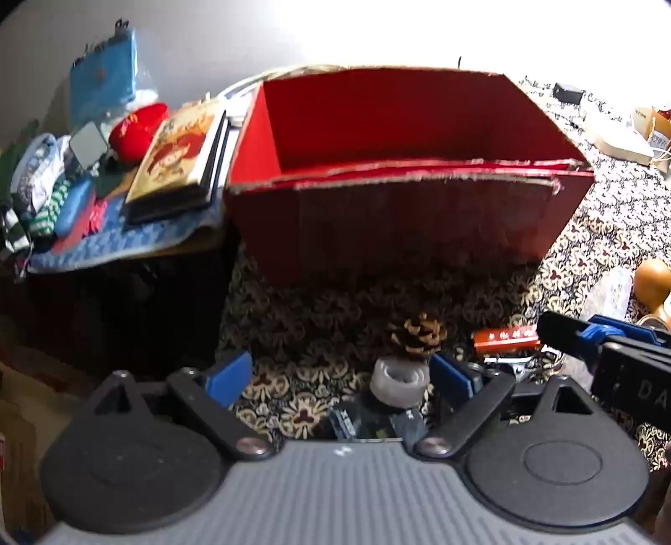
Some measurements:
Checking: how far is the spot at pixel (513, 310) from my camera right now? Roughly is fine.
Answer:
Maybe 26 cm.
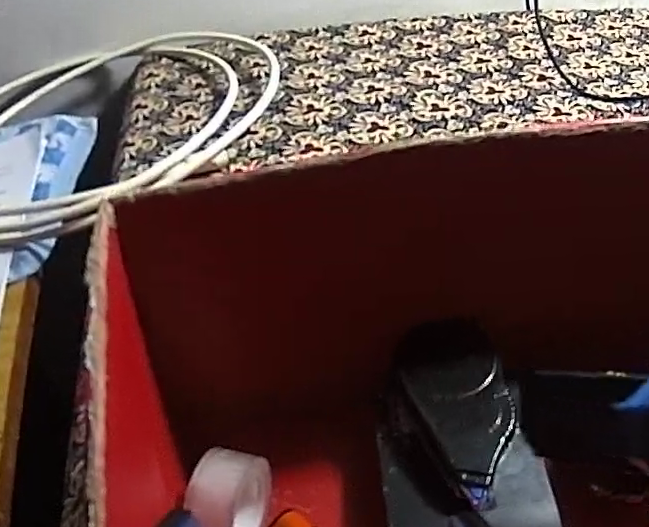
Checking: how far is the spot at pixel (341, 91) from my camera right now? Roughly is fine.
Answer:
Maybe 53 cm.
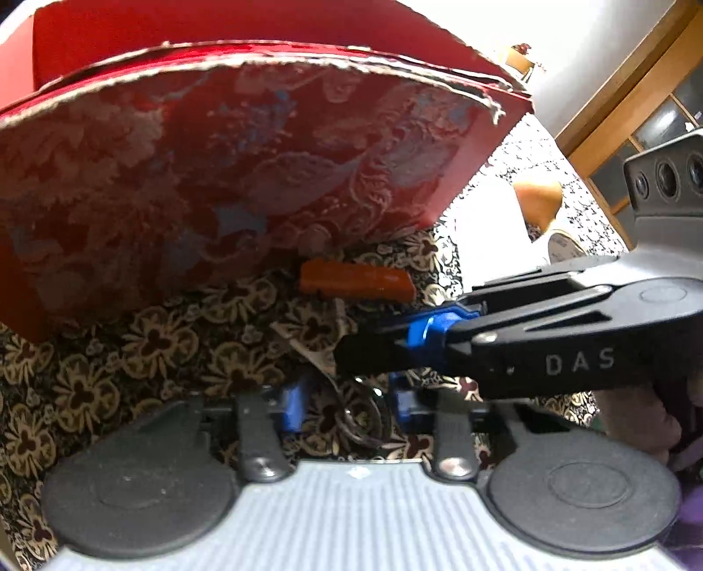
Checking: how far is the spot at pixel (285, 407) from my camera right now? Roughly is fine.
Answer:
Maybe 9 cm.
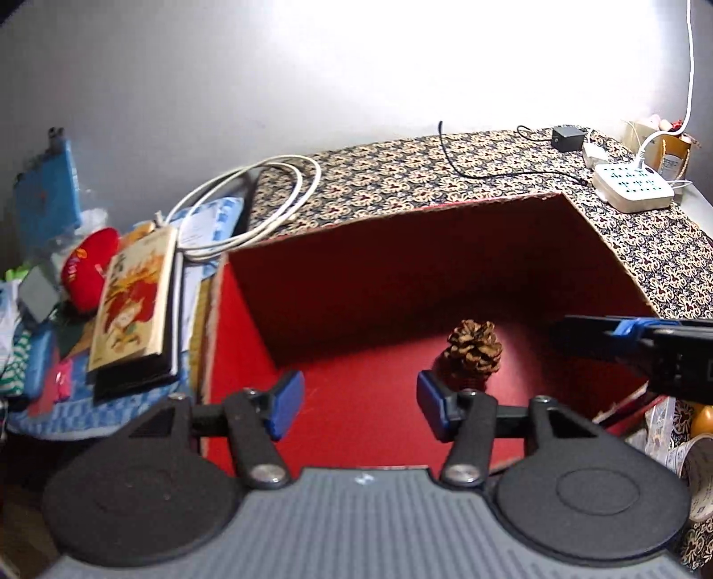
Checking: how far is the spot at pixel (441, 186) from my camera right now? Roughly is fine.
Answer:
Maybe 46 cm.
